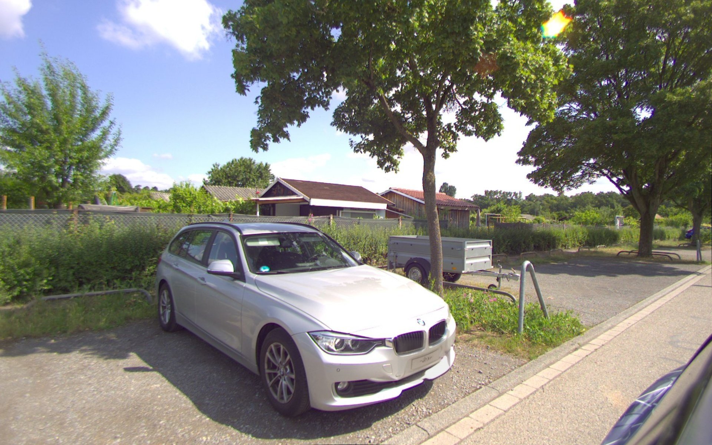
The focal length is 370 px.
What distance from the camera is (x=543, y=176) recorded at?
18.2m

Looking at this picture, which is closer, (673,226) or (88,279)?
(88,279)

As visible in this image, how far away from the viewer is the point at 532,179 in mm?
20126

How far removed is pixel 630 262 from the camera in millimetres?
13708

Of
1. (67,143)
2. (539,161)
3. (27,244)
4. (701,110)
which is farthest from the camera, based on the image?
(539,161)

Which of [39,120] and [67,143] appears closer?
[39,120]

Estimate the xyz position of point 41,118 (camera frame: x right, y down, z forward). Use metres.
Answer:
(-7.46, -2.32, 8.86)

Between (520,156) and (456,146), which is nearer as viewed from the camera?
(456,146)

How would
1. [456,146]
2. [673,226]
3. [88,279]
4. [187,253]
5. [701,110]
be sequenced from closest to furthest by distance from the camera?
1. [187,253]
2. [88,279]
3. [456,146]
4. [701,110]
5. [673,226]

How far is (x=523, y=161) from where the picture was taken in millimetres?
18086

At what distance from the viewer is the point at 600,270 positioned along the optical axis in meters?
11.3

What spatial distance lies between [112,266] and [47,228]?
1.44 meters

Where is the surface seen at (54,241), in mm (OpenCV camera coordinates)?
(-5526, 426, 6855)

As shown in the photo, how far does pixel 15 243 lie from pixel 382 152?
7.44 m

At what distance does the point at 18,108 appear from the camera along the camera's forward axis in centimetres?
901

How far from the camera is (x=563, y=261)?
45.8 feet

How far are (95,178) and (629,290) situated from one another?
13689 mm

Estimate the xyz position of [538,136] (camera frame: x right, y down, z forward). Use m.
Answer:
(7.96, -3.34, 15.65)

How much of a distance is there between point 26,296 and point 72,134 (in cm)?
531

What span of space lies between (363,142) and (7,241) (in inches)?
256

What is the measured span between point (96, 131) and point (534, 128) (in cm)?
1552

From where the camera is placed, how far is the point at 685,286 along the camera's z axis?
8.83m

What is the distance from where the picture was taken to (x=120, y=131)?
460 inches
